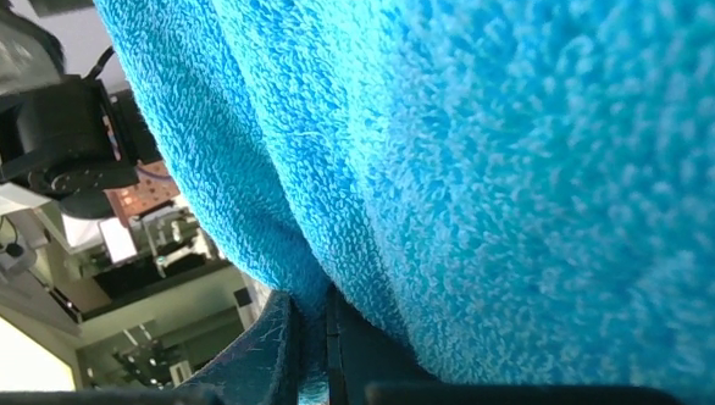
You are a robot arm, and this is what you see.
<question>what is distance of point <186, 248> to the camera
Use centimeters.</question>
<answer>Its depth is about 343.9 centimeters.</answer>
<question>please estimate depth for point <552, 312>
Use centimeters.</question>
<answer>Close to 6.5 centimeters.</answer>
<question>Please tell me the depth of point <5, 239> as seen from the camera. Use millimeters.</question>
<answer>Roughly 856 millimeters.</answer>
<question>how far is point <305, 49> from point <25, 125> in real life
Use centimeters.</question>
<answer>36.8 centimeters</answer>
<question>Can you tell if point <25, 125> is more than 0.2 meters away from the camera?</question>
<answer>yes</answer>
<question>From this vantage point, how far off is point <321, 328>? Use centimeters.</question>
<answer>Roughly 12.2 centimeters from the viewpoint.</answer>
